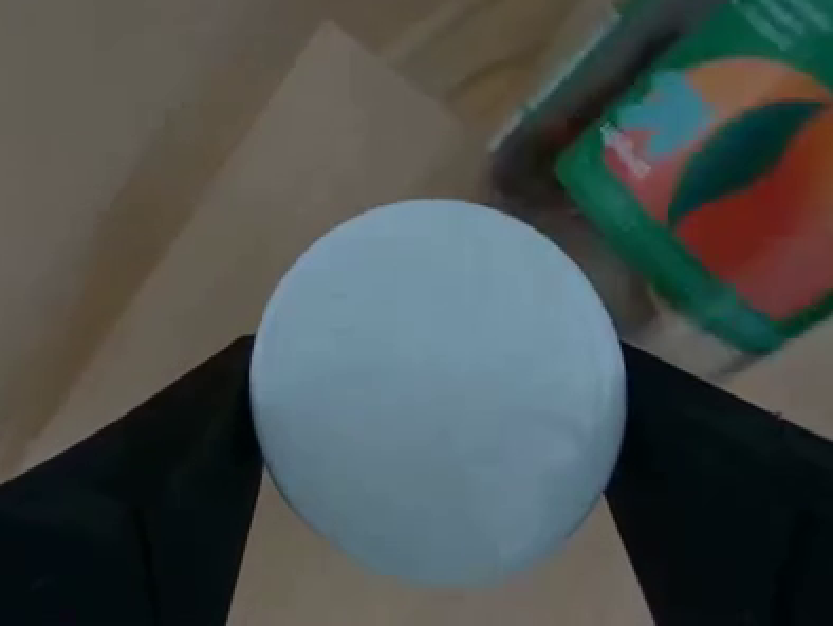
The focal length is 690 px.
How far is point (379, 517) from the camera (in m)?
0.08
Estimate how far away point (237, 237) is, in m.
0.15
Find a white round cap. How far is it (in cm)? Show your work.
Position in the image: (440, 383)
Edges: (438, 201), (438, 584)
Span in the image = 584 - 201 = 383 px
True span ~ 4.8 cm
Depth = focal length * true span / span in the image = 690 * 4.8 / 383 = 8.6 cm
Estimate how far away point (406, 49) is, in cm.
15.6
